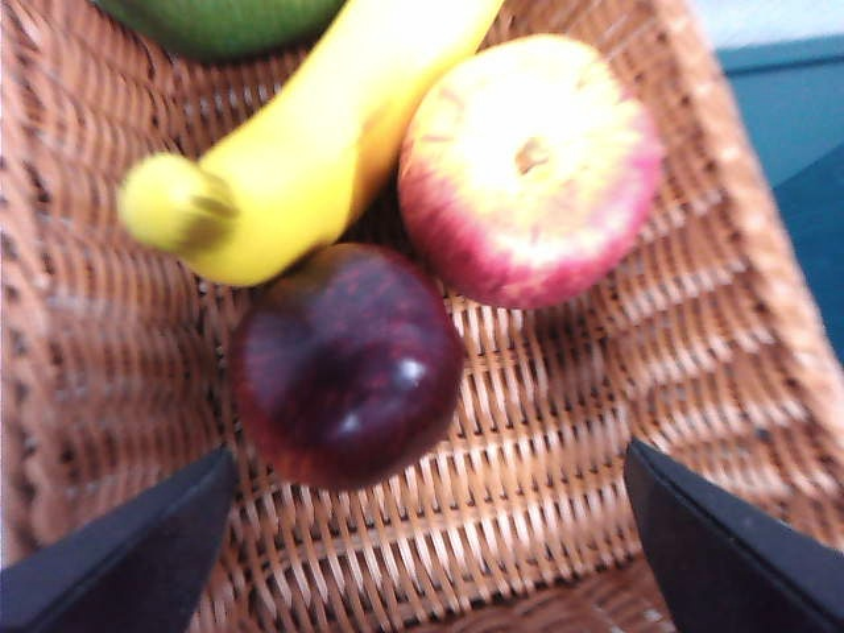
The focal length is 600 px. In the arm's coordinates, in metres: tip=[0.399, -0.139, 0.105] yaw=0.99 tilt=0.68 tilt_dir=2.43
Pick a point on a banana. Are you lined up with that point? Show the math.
Banana: at (297, 150)
Where the gripper would land if lowered vertically: (413, 479)
Gap right in the image: about -0.034 m
Gap up in the image: about 0.075 m
Image right, in the arm's axes = (cos(yaw), sin(yaw)) = (cos(0.99), sin(0.99)) = (0.549, 0.836)
Image up, in the arm's axes = (-sin(yaw), cos(yaw)) = (-0.836, 0.549)
Move = gap right * image right + gap up * image up = -0.034 * (0.549, 0.836) + 0.075 * (-0.836, 0.549) = (-0.081, 0.013) m
Target = tip + move = (0.399, -0.139) + (-0.081, 0.013) = (0.318, -0.126) m
Distance to move = sqrt((-0.081)^2 + 0.013^2) = 0.082 m
Lined up (within 0.02 m)? 0.082 >= 0.02, so no
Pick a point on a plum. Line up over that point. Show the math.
Plum: at (346, 363)
Where the gripper would land if lowered vertically: (413, 479)
Gap right in the image: about -0.020 m
Gap up in the image: about 0.021 m
Image right, in the arm's axes = (cos(yaw), sin(yaw)) = (cos(0.99), sin(0.99)) = (0.549, 0.836)
Image up, in the arm's axes = (-sin(yaw), cos(yaw)) = (-0.836, 0.549)
Move = gap right * image right + gap up * image up = -0.020 * (0.549, 0.836) + 0.021 * (-0.836, 0.549) = (-0.029, -0.005) m
Target = tip + move = (0.399, -0.139) + (-0.029, -0.005) = (0.370, -0.144) m
Distance to move = sqrt((-0.029)^2 + (-0.005)^2) = 0.029 m
Already lined up (within 0.02 m)? 0.029 >= 0.02, so no
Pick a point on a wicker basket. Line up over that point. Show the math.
Wicker basket: at (567, 437)
Where the gripper would land if lowered vertically: (413, 479)
Gap right in the image: about 0.050 m
Gap up in the image: about 0.013 m
Image right, in the arm's axes = (cos(yaw), sin(yaw)) = (cos(0.99), sin(0.99)) = (0.549, 0.836)
Image up, in the arm's axes = (-sin(yaw), cos(yaw)) = (-0.836, 0.549)
Move = gap right * image right + gap up * image up = 0.050 * (0.549, 0.836) + 0.013 * (-0.836, 0.549) = (0.017, 0.049) m
Target = tip + move = (0.399, -0.139) + (0.017, 0.049) = (0.416, -0.090) m
Distance to move = sqrt(0.017^2 + 0.049^2) = 0.052 m
Already lined up (within 0.02 m)? 0.052 >= 0.02, so no
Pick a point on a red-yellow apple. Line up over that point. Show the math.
Red-yellow apple: at (528, 164)
Where the gripper would land if lowered vertically: (413, 479)
Gap right in the image: about 0.024 m
Gap up in the image: about 0.072 m
Image right, in the arm's axes = (cos(yaw), sin(yaw)) = (cos(0.99), sin(0.99)) = (0.549, 0.836)
Image up, in the arm's axes = (-sin(yaw), cos(yaw)) = (-0.836, 0.549)
Move = gap right * image right + gap up * image up = 0.024 * (0.549, 0.836) + 0.072 * (-0.836, 0.549) = (-0.047, 0.060) m
Target = tip + move = (0.399, -0.139) + (-0.047, 0.060) = (0.352, -0.079) m
Distance to move = sqrt((-0.047)^2 + 0.060^2) = 0.076 m
Already lined up (within 0.02 m)? 0.076 >= 0.02, so no
